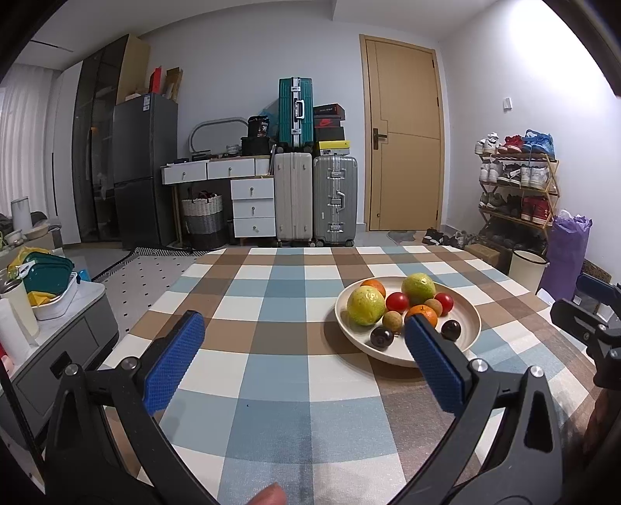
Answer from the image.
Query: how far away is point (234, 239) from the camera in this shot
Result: 6.5 feet.
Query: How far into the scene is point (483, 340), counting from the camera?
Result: 0.7 feet.
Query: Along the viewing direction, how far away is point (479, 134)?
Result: 5.2 feet.
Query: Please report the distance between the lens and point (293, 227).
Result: 6.2 feet.
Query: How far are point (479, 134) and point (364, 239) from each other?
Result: 5.1 feet.
